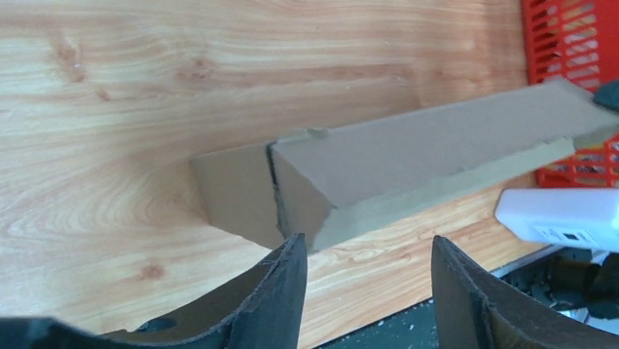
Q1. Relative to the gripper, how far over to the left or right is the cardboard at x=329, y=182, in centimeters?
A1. 1.7 cm left

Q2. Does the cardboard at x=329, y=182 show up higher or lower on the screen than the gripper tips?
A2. higher

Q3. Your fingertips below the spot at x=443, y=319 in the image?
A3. no

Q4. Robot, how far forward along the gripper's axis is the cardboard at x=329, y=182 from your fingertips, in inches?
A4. 1.4 in

